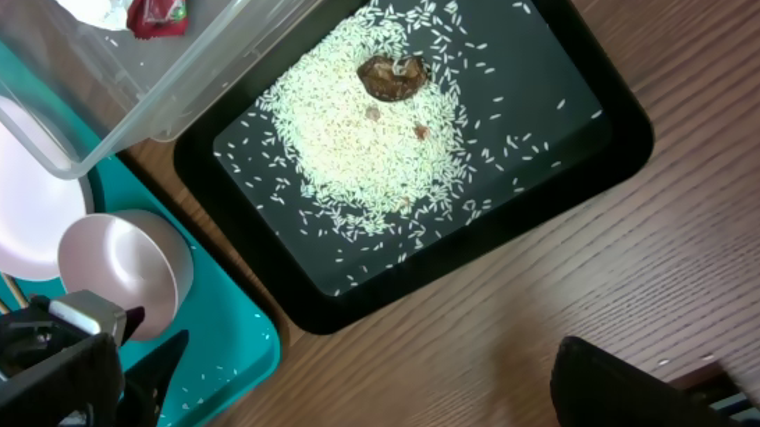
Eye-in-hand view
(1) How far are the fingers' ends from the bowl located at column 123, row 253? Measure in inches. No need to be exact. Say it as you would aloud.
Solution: Fifteen inches
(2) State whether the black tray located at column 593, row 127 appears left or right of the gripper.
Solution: Right
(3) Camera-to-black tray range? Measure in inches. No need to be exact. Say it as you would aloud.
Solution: Eleven inches
